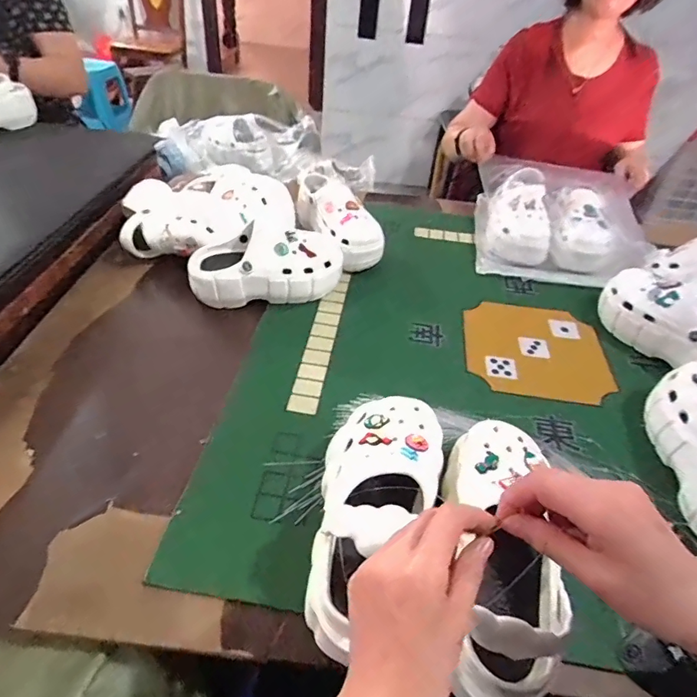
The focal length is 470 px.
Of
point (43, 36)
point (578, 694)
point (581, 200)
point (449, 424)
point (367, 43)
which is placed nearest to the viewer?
point (578, 694)

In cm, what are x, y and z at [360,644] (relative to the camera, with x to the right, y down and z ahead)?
(0.7, 16.3, 25.6)

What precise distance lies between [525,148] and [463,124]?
0.611ft

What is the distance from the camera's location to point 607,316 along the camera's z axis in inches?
29.54

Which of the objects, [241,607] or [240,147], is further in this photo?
[240,147]

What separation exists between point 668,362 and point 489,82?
92.0 cm

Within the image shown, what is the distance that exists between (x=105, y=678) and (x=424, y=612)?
37.5 centimetres

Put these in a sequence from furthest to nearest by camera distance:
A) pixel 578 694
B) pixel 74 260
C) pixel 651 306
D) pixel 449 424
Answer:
pixel 74 260 → pixel 651 306 → pixel 449 424 → pixel 578 694

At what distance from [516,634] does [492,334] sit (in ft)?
1.602

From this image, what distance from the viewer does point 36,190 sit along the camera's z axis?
1.019 metres

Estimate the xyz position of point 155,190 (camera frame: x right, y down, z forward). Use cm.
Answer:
(-34.5, -28.3, 83.4)

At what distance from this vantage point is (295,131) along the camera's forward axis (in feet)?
4.332

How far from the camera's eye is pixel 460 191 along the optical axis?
52.30 inches

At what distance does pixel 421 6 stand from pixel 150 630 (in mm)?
2582

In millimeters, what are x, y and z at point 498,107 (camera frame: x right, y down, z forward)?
(403, -648, 1254)

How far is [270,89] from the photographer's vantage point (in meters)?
1.404

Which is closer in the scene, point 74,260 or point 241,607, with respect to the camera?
point 241,607

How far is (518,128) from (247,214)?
826 millimetres

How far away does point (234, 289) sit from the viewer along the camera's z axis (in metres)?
0.737

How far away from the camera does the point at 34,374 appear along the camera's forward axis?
0.634 m

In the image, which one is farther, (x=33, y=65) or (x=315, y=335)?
(x=33, y=65)

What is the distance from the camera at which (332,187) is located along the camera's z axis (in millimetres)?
845

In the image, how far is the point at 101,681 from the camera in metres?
0.438
